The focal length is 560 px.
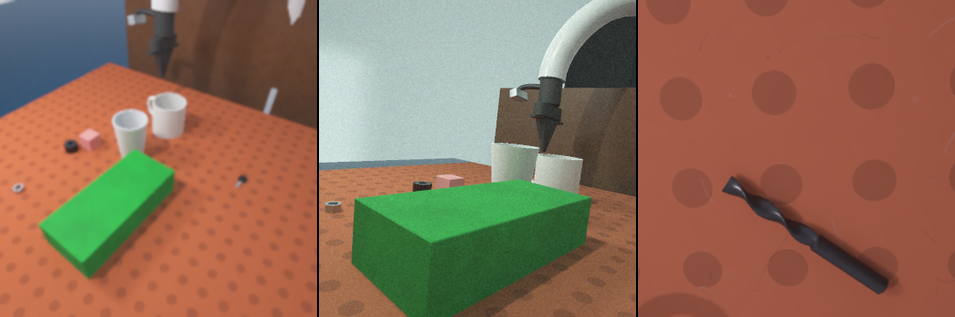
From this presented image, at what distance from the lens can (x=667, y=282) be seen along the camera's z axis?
0.234m

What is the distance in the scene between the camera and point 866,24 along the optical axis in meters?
0.201

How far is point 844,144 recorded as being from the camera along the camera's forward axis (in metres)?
0.213

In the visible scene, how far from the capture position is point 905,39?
0.661 ft
